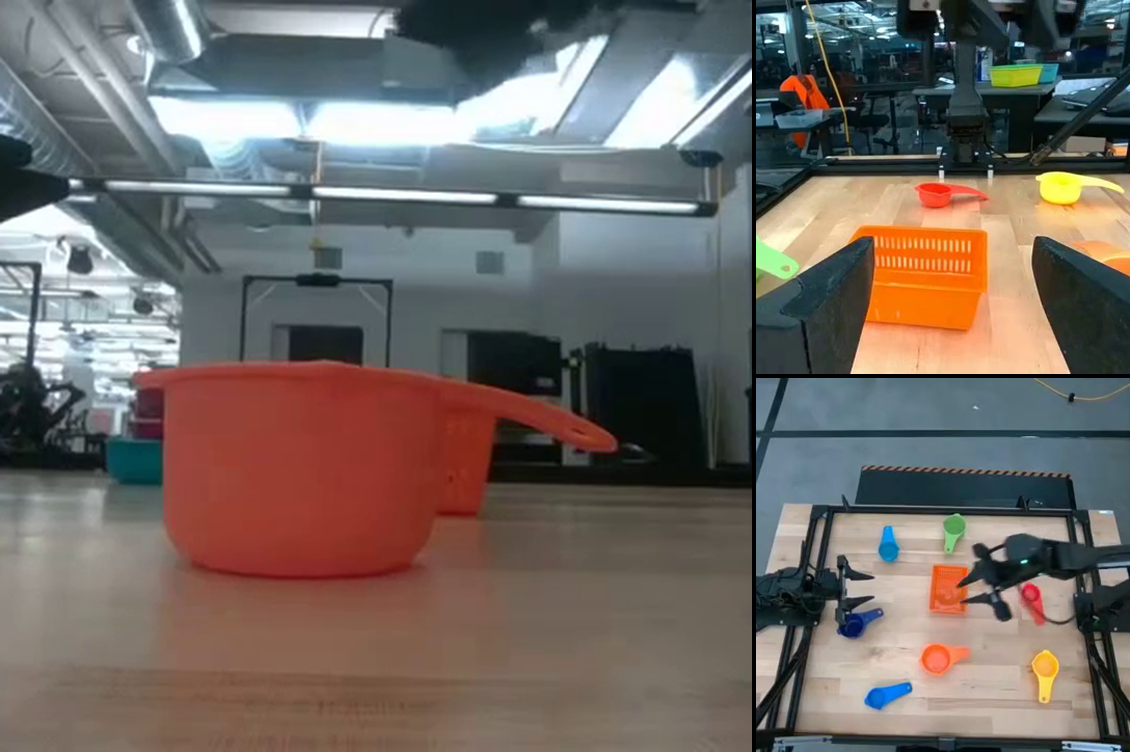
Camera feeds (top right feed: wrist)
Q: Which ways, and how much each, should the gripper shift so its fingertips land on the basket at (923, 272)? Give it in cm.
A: Left: 0.8 cm, down: 17.7 cm, forward: 25.2 cm.
